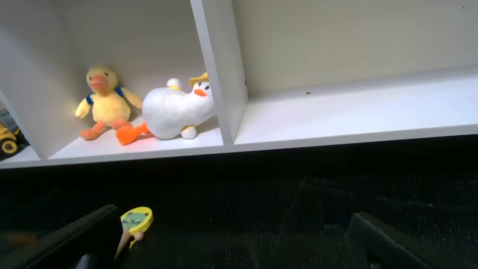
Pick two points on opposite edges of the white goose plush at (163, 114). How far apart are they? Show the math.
Real span ≈ 7.4 cm
Opposite edges: (159, 88), (168, 138)
Span in the image = sqrt((168 - 159)^2 + (138 - 88)^2) = 51 px
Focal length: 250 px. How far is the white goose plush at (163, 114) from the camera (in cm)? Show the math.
Distance from the camera = focal length * real span / span in the image = 250 * 7.4 / 51 = 36.3 cm
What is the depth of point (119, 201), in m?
0.406
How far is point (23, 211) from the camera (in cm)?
43.5
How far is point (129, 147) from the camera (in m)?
0.371
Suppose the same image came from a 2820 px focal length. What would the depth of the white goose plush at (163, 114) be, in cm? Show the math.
Distance from the camera = focal length * real span / span in the image = 2820 * 7.4 / 51 = 409.2 cm
